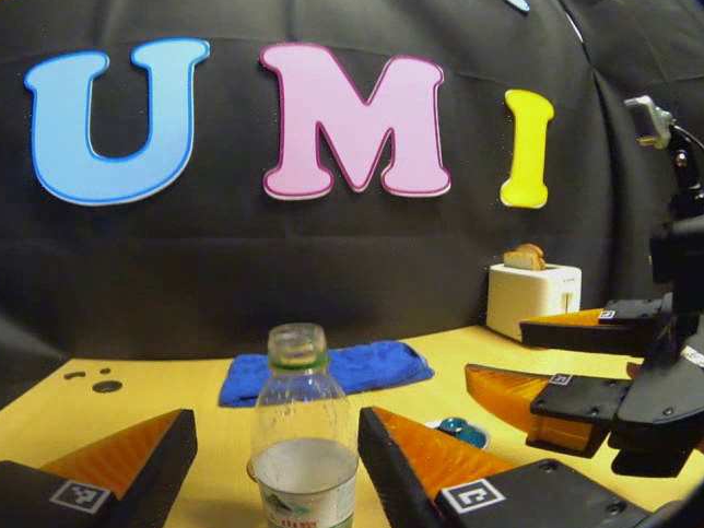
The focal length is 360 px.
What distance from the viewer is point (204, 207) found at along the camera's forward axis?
498 millimetres

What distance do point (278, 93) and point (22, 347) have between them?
710 mm

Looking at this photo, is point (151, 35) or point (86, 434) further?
point (151, 35)

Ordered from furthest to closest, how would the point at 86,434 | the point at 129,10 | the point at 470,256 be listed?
the point at 470,256, the point at 129,10, the point at 86,434

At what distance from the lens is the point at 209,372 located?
0.545 metres

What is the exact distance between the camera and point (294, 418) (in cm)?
15.6

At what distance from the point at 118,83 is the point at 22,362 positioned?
62.4 cm

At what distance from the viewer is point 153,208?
46.7 cm

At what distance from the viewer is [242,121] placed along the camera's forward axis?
0.481 meters

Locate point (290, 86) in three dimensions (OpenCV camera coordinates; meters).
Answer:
(-0.084, -0.317, 0.491)

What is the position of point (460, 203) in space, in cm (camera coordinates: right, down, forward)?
(21.7, -12.9, 66.4)

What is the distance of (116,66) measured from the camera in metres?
0.379

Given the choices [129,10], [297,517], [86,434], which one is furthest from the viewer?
[129,10]

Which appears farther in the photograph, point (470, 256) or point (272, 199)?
point (470, 256)

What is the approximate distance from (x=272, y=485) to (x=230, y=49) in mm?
618

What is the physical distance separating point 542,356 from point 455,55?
673 millimetres

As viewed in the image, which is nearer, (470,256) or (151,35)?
(151,35)

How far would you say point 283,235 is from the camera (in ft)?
1.828

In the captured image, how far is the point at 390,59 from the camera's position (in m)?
0.541

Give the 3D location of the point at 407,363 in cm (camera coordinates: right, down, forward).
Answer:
(9.2, 17.5, 53.5)

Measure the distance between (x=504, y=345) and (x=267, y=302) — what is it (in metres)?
0.469

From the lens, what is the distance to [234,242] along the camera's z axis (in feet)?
1.746

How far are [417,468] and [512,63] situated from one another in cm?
88.6
